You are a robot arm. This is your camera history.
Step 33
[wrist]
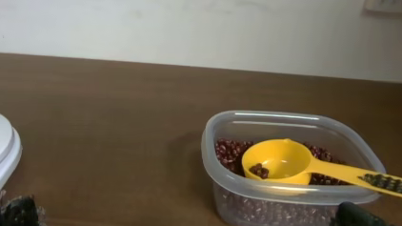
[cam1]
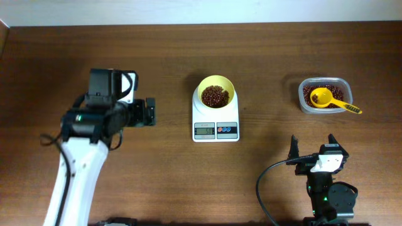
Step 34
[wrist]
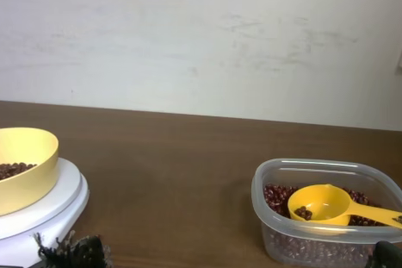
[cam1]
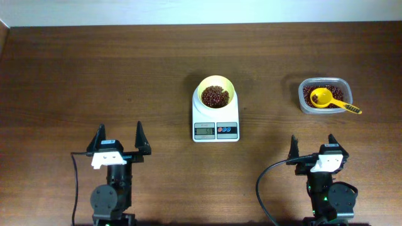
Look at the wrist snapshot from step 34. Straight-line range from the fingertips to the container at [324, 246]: 195 millimeters.
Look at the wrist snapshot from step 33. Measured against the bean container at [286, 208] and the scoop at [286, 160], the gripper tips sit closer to the bean container.
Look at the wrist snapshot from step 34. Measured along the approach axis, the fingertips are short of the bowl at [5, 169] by 205 millimeters.
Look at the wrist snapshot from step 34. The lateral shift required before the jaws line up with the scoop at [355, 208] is 113 millimeters right.
